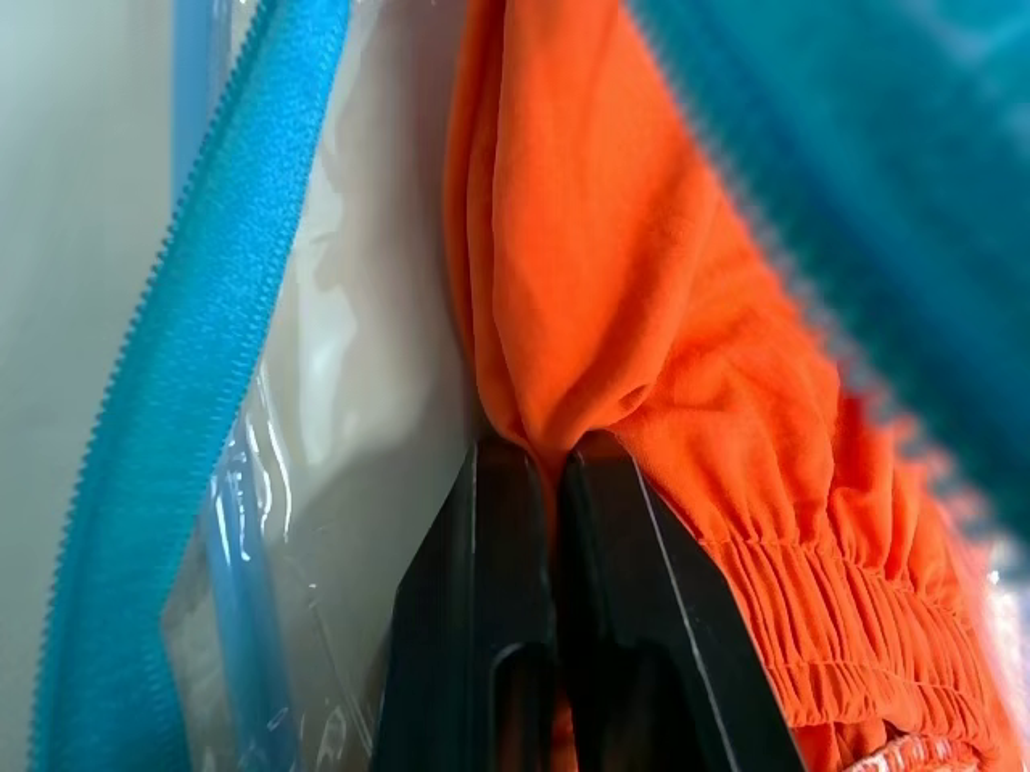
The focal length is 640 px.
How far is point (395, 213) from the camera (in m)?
0.10
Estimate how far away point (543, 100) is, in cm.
8.8
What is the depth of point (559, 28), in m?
0.09
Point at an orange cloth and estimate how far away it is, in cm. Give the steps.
Location: (620, 304)
Endpoints: (459, 61), (891, 739)
Size in the image = sqrt((891 - 459)^2 + (739 - 61)^2) = 804 px
True size ≈ 12.5 cm
Distance = focal length * true size / size in the image = 640 * 12.5 / 804 = 10.0 cm
